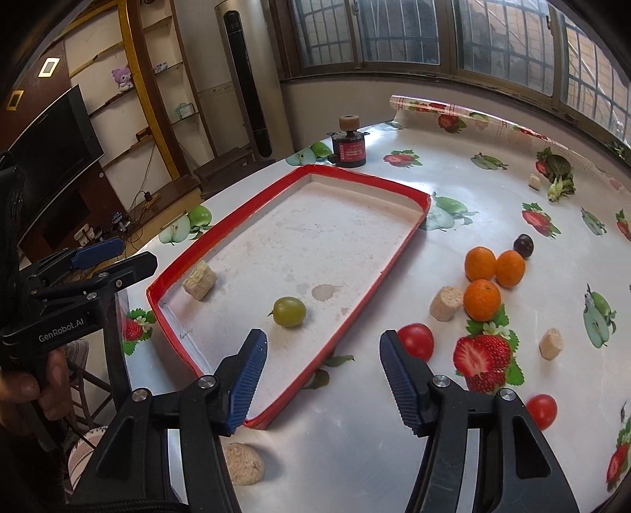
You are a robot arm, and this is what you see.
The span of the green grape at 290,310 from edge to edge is 2.7cm.
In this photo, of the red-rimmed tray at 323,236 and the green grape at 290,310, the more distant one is the red-rimmed tray.
